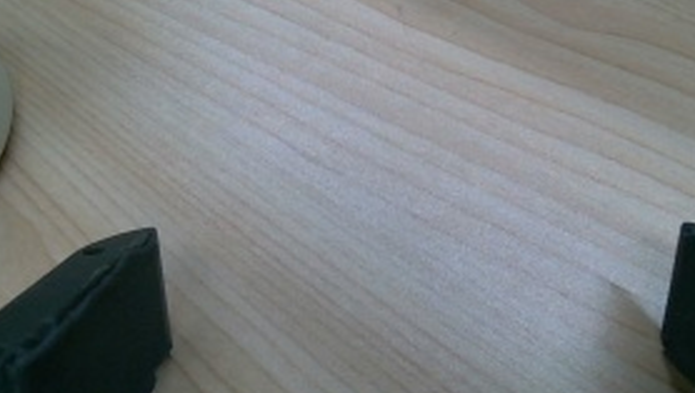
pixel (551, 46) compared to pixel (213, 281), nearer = Pixel (213, 281)
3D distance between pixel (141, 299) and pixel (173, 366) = 25 mm
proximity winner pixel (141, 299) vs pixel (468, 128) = Pixel (141, 299)
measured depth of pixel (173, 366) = 96 mm
